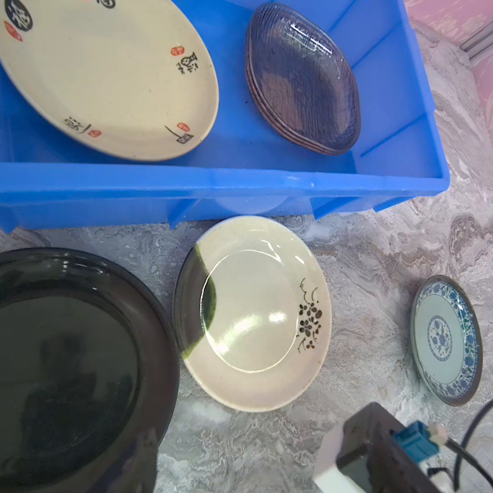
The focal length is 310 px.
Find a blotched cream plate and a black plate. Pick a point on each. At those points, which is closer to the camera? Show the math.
Blotched cream plate: pixel (107, 60), depth ≈ 23.7 cm
Black plate: pixel (20, 371), depth ≈ 18.1 cm
Compare the depths: 18.1 < 23.7
Closer: black plate
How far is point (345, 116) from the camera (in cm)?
34.2
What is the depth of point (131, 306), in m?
0.213
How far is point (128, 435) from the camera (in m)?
0.201
